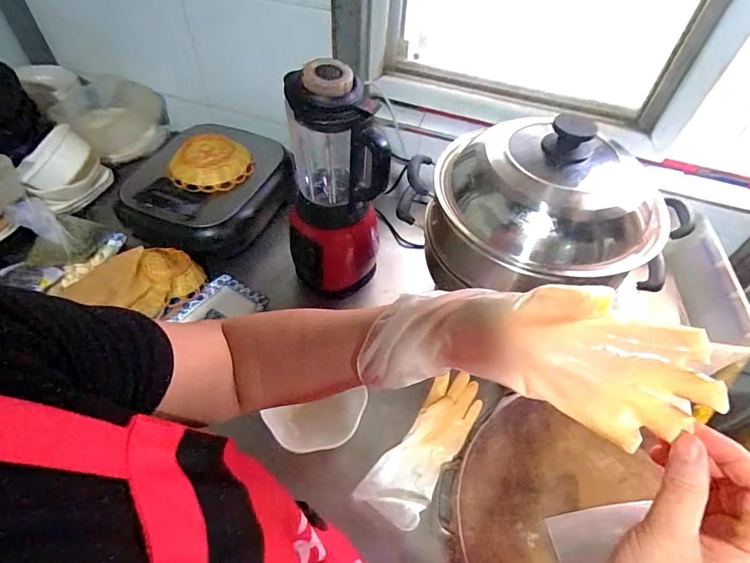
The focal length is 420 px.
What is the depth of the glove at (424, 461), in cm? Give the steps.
Edge pixels: (472, 379), (382, 516)
Actual span ≈ 27.0 cm
Span in the image = √((472 − 382)² + (516 − 379)²) = 164 px
Distance = focal length × actual span / span in the image = 420 × 27.0 / 164 = 69.1 cm
